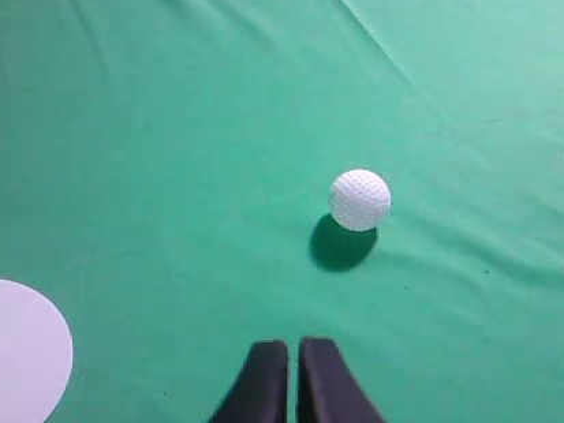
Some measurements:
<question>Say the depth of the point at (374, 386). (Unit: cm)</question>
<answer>Roughly 37.3 cm</answer>
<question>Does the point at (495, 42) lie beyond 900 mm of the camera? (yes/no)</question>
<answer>No</answer>
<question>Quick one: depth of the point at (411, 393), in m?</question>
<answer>Roughly 0.370 m</answer>
